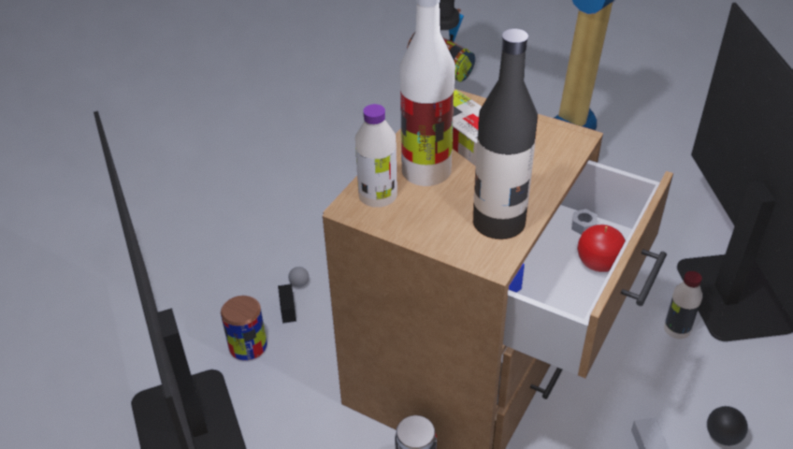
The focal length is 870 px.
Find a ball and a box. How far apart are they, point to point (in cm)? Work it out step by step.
Ball: pixel (298, 277), depth ≈ 175.3 cm
Box: pixel (286, 303), depth ≈ 169.6 cm
Gap across the image ≈ 5.1 cm
Depth gap = 175.3 - 169.6 = 5.7 cm
Distance = sqrt(gap across the image^2 + depth gap^2) = sqrt(5.1^2 + 5.7^2) = 7.6 cm
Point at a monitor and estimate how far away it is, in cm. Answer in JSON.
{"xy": [748, 186], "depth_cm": 157.4}
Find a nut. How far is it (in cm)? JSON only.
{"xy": [581, 218], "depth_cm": 144.6}
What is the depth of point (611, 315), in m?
1.237
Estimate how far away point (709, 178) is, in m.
1.788
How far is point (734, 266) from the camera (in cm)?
166.0
